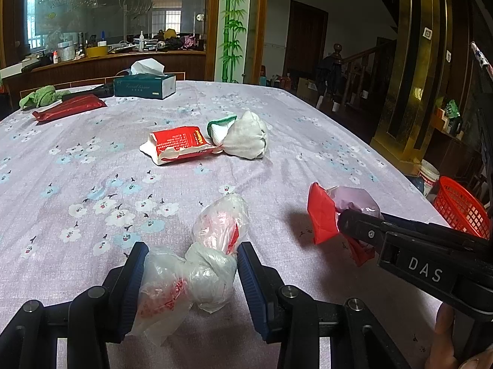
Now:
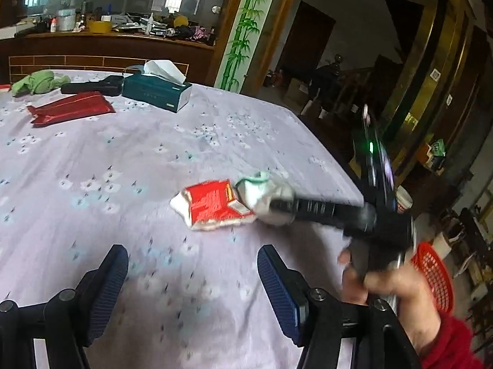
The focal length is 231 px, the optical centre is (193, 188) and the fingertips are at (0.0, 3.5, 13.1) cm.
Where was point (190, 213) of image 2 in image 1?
[156, 153]
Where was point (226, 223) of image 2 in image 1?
[190, 153]
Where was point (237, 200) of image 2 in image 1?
[208, 143]
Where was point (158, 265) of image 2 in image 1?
[118, 190]
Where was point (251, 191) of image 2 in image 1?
[219, 131]
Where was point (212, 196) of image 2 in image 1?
[179, 138]
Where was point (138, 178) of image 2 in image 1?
[116, 140]
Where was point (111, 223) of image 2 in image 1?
[85, 168]
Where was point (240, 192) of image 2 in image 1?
[211, 136]
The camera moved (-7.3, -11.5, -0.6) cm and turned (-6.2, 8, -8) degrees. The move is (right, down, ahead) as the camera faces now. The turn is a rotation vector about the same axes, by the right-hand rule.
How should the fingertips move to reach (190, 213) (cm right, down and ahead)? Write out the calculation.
Match in image 1: (156, 153)
Lens distortion: small
With the camera's turn undone = (156, 153) rotated by (6.2, -8, 8) degrees = (128, 118)
Shift in y = 118 − 213 = -95 px
Pixels from centre = 118 − 188 = -70 px
Depth = (focal length × move down − pixels from centre × move ahead) ÷ shift = (231 × (-11.5) − (-70) × (-0.6)) ÷ (-95) = (-2656.5 − 42) ÷ (-95) = -2698.5 ÷ (-95) = 28.4 cm
Right of the camera = (x − centre x) × depth ÷ focal length = (190 − 193) × 28.4 ÷ 231 = -0.4 cm
Down from the camera = (y − centre y) × depth ÷ focal length = (213 − 188) × 28.4 ÷ 231 = 3.1 cm
From the fingertips = (right, down, depth) − fingertips = (-0.4, 3.1, 28.4) − (0.0, 3.5, 13.1) = (-0.4, -0.4, 15.3) cm
If I closed now, would that point be between the fingertips? no
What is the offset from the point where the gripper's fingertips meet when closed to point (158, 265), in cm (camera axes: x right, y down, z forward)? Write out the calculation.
Match in image 1: (118, 190)
Lens distortion: small
With the camera's turn undone = (118, 190) rotated by (6.2, -8, 8) degrees = (82, 151)
Shift in y = 151 − 265 = -114 px
Pixels from centre = 151 − 188 = -37 px
Depth = (focal length × move down − pixels from centre × move ahead) ÷ shift = (231 × (-11.5) − (-37) × (-0.6)) ÷ (-114) = (-2656.5 − 22.2) ÷ (-114) = -2678.7 ÷ (-114) = 23.5 cm
Right of the camera ≈ -3.7 cm
Down from the camera ≈ 8.3 cm
From the fingertips = (right, down, depth) − fingertips = (-3.7, 8.3, 23.5) − (0.0, 3.5, 13.1) = (-3.7, 4.8, 10.4) cm
If I closed now, would that point be between the fingertips? no
